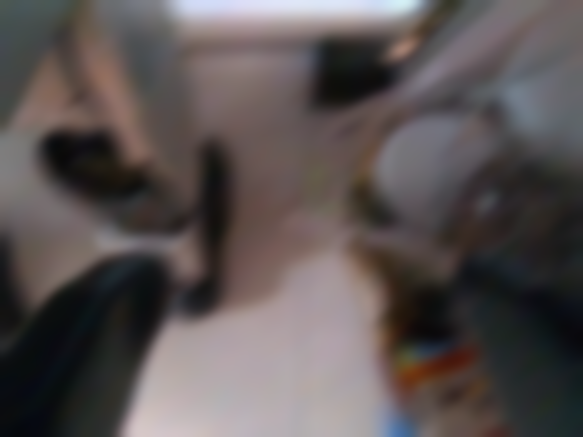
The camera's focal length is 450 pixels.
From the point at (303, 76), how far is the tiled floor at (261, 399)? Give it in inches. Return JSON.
{"estimate_in": 15.5}
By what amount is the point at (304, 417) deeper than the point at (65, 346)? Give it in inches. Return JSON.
{"estimate_in": 19.0}
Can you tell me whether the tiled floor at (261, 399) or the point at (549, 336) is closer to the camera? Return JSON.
{"estimate": "point at (549, 336)"}
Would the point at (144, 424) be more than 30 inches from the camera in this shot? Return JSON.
{"estimate": false}
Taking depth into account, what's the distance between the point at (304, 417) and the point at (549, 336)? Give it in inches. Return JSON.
{"estimate_in": 20.8}
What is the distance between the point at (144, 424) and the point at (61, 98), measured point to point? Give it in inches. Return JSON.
{"estimate_in": 18.7}
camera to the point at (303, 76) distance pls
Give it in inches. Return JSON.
{"estimate_in": 20.6}
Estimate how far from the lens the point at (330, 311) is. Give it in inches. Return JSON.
{"estimate_in": 21.6}
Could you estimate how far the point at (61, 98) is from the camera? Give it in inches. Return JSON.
{"estimate_in": 6.9}
